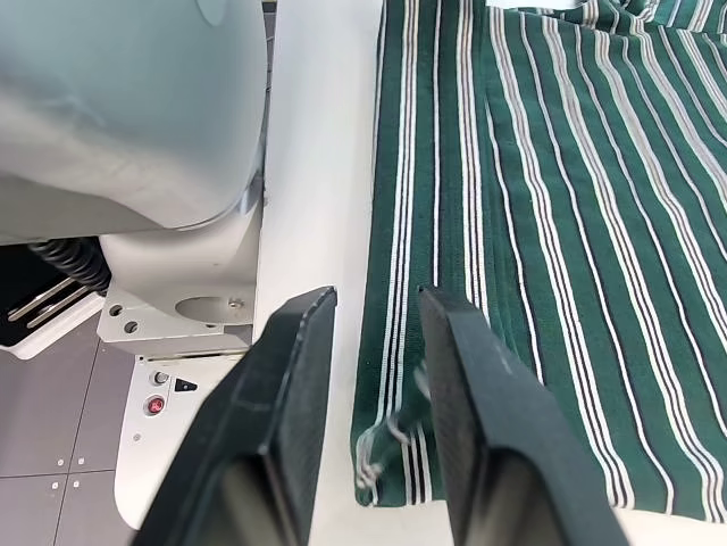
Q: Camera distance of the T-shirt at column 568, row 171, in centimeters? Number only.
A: 19.9
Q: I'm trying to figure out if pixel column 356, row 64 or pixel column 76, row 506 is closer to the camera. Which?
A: pixel column 356, row 64
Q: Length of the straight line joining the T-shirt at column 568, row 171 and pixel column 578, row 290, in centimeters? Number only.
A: 7.9
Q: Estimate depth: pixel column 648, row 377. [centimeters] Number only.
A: 14.6
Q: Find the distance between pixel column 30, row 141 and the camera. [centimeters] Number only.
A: 8.9
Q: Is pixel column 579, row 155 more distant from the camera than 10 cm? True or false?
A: True
